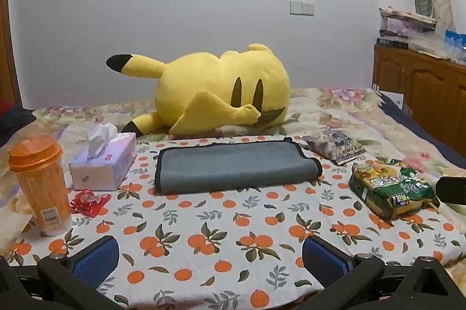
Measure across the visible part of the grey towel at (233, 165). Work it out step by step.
Physical span: about 30.0 cm
Opposite edges: (155, 172), (318, 159)
Span in the image = sqrt((318 - 155)^2 + (172 - 159)^2) = 164 px
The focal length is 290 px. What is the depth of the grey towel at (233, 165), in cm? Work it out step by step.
Depth = focal length * physical span / span in the image = 290 * 30.0 / 164 = 53.0 cm
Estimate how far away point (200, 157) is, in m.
0.583
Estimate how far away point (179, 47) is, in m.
1.677
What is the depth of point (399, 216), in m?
0.396
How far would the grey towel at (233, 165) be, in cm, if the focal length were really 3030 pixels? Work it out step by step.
Depth = focal length * physical span / span in the image = 3030 * 30.0 / 164 = 554.3 cm
